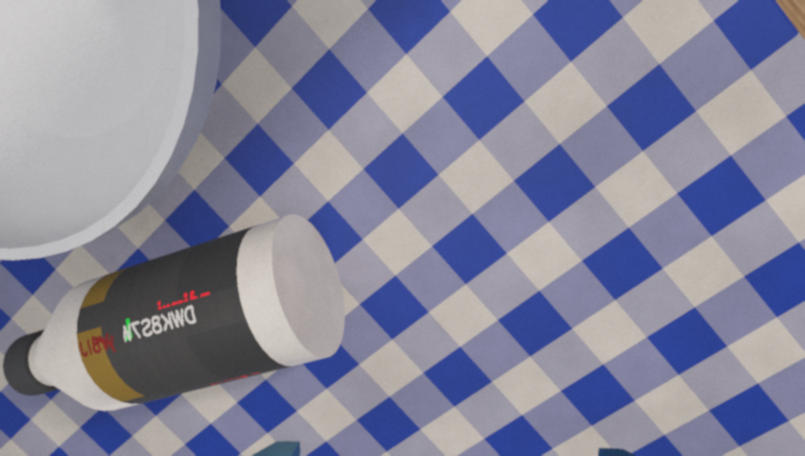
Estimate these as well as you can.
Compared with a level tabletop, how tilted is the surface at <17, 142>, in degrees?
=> roughly 26°
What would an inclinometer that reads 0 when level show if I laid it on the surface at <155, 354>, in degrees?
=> roughly 3°
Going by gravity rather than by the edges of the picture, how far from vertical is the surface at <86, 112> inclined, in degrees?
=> roughly 90°
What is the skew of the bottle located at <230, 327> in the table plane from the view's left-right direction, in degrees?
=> roughly 20°
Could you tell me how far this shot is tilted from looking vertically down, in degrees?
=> roughly 18°
